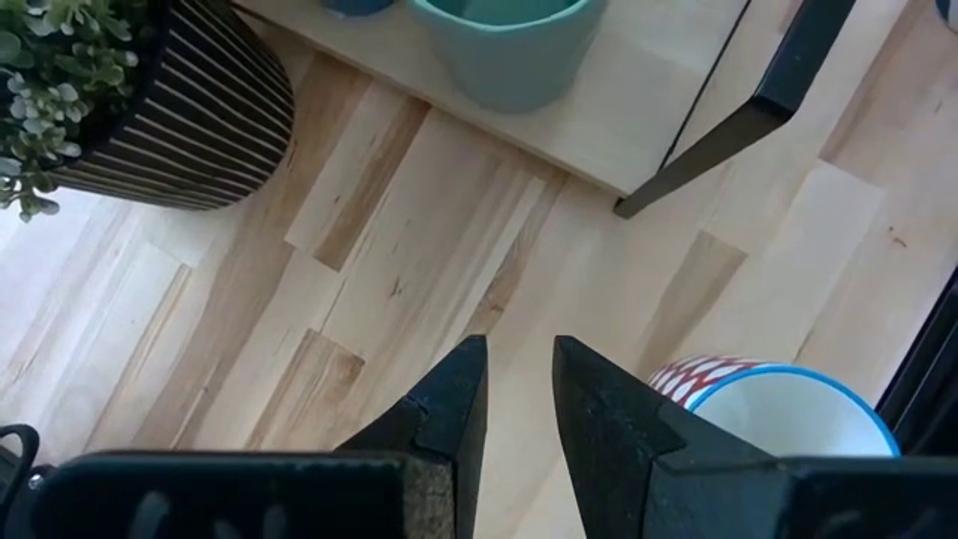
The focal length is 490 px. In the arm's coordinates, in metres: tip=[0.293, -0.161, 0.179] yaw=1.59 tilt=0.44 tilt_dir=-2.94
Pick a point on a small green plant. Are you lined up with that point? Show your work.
Small green plant: at (51, 35)
Where the gripper would land: (526, 332)
Offset right in the image: about -0.161 m
Offset up in the image: about 0.105 m
Image right, in the arm's axes = (cos(yaw), sin(yaw)) = (cos(1.59), sin(1.59)) = (-0.019, 1.000)
Image up, in the arm's axes = (-sin(yaw), cos(yaw)) = (-1.000, -0.019)
Move = offset right * image right + offset up * image up = -0.161 * (-0.019, 1.000) + 0.105 * (-1.000, -0.019) = (-0.102, -0.163) m
Target = tip + move = (0.293, -0.161) + (-0.102, -0.163) = (0.191, -0.324) m
Distance to move = sqrt((-0.102)^2 + (-0.163)^2) = 0.192 m
Lined up (within 0.02 m)? 0.192 >= 0.02, so no
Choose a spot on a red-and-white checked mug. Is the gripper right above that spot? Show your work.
Red-and-white checked mug: at (776, 403)
Where the gripper would land: (526, 332)
Offset right in the image: about 0.097 m
Offset up in the image: about -0.025 m
Image right, in the arm's axes = (cos(yaw), sin(yaw)) = (cos(1.59), sin(1.59)) = (-0.019, 1.000)
Image up, in the arm's axes = (-sin(yaw), cos(yaw)) = (-1.000, -0.019)
Move = offset right * image right + offset up * image up = 0.097 * (-0.019, 1.000) + (-0.025) * (-1.000, -0.019) = (0.023, 0.097) m
Target = tip + move = (0.293, -0.161) + (0.023, 0.097) = (0.316, -0.064) m
Distance to move = sqrt(0.023^2 + 0.097^2) = 0.100 m
Lined up (within 0.02 m)? 0.100 >= 0.02, so no
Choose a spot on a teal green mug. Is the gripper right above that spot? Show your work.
Teal green mug: at (511, 44)
Where the gripper would land: (526, 332)
Offset right in the image: about -0.005 m
Offset up in the image: about 0.110 m
Image right, in the arm's axes = (cos(yaw), sin(yaw)) = (cos(1.59), sin(1.59)) = (-0.019, 1.000)
Image up, in the arm's axes = (-sin(yaw), cos(yaw)) = (-1.000, -0.019)
Move = offset right * image right + offset up * image up = -0.005 * (-0.019, 1.000) + 0.110 * (-1.000, -0.019) = (-0.110, -0.007) m
Target = tip + move = (0.293, -0.161) + (-0.110, -0.007) = (0.183, -0.168) m
Distance to move = sqrt((-0.110)^2 + (-0.007)^2) = 0.110 m
Lined up (within 0.02 m)? 0.110 >= 0.02, so no
